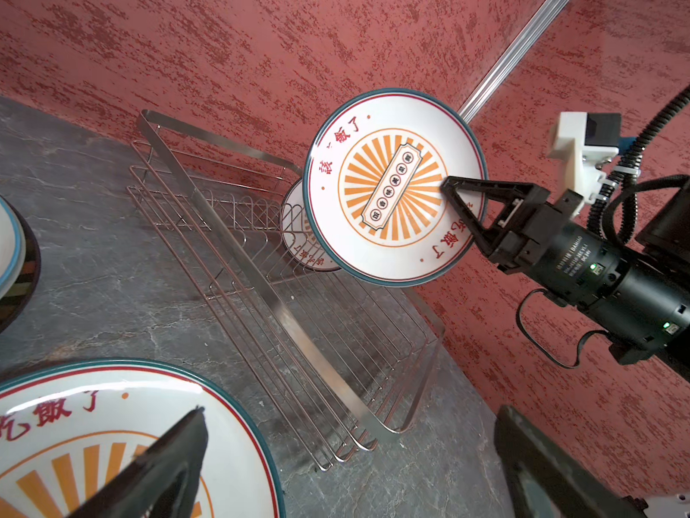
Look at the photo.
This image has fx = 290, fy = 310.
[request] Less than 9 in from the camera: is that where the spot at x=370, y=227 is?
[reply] Nope.
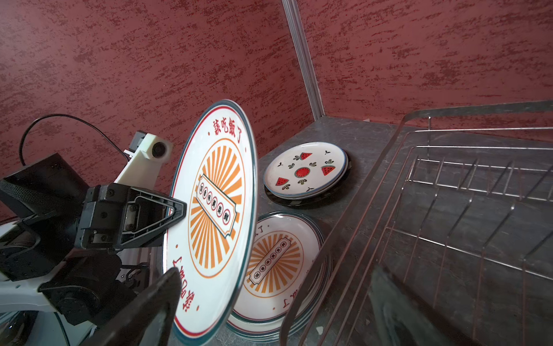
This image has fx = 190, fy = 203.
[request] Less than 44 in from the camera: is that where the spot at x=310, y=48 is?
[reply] Yep.
